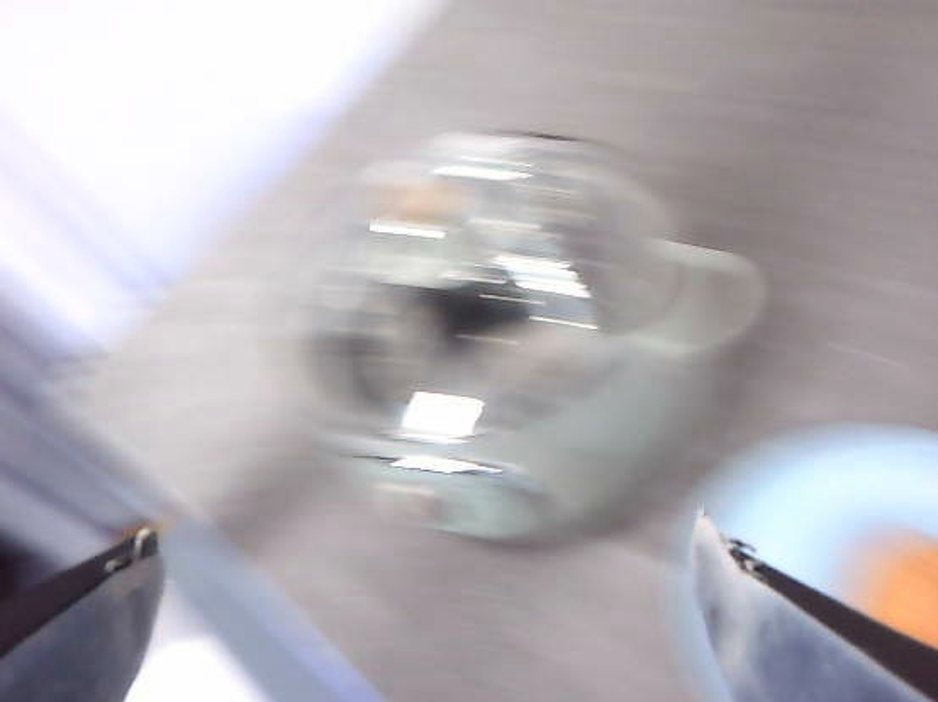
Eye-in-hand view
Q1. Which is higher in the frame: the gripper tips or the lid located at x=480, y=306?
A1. The lid located at x=480, y=306

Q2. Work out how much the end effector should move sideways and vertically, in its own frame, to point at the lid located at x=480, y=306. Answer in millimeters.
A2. 36 right, 63 down

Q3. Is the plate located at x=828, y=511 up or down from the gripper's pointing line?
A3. down

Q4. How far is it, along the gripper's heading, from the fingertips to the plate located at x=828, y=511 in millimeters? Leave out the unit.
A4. 255

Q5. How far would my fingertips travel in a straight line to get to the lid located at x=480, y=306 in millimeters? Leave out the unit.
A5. 440

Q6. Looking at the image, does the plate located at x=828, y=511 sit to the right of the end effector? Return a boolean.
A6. True

